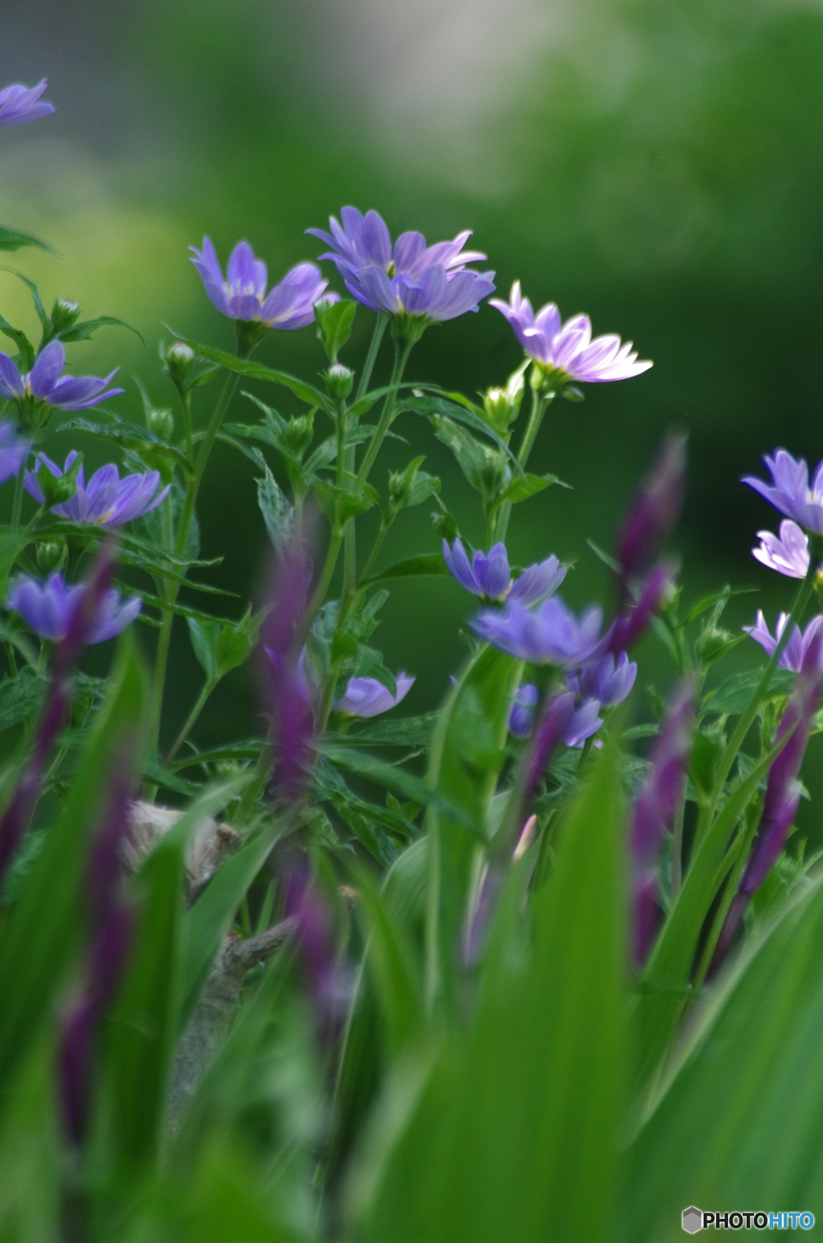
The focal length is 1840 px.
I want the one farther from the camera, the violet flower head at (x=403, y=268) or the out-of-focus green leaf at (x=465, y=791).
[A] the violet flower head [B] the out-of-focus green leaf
[A] the violet flower head
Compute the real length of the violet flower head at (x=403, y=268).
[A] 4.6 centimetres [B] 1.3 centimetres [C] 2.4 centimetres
[A] 4.6 centimetres
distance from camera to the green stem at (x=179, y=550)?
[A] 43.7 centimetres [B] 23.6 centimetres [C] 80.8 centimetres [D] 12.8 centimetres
[A] 43.7 centimetres
